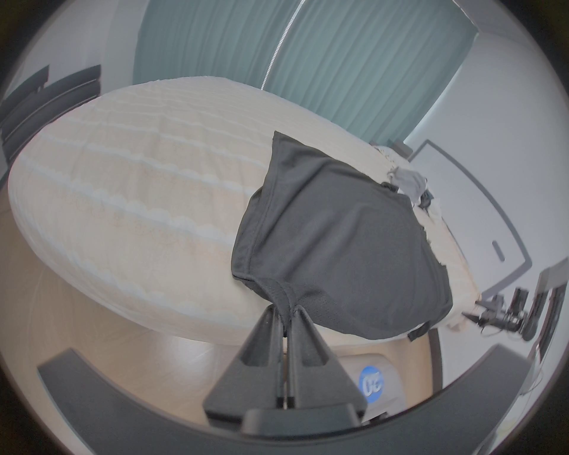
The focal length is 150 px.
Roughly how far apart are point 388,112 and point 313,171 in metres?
1.895

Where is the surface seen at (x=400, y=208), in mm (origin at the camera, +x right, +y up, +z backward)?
(394, 65, -440)

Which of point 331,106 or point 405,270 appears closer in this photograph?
point 405,270

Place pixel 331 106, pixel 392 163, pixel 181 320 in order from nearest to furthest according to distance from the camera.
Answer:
pixel 181 320, pixel 392 163, pixel 331 106

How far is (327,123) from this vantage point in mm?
963

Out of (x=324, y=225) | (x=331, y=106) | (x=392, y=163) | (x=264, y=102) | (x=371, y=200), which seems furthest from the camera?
(x=331, y=106)

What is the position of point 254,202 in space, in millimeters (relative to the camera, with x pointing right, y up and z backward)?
(-37, 31, -187)

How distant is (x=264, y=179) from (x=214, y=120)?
236mm

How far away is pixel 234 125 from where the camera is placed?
0.313m

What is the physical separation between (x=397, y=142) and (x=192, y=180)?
2.223 meters

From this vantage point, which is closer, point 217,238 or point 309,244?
point 217,238

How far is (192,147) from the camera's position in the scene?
0.680ft

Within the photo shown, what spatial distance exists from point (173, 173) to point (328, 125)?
106.7 cm

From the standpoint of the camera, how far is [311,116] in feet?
2.798

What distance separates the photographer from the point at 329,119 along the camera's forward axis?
141.7cm

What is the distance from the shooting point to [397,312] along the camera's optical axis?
0.599 feet

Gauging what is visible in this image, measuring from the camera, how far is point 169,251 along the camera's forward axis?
0.118m

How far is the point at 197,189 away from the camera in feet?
0.550

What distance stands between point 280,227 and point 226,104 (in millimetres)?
494

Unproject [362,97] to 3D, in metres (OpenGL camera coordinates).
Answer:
(0.813, 1.359, -1.176)

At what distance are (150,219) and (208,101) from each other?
19.03 inches

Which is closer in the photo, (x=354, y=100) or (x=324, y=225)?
(x=324, y=225)

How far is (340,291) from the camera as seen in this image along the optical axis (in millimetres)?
163
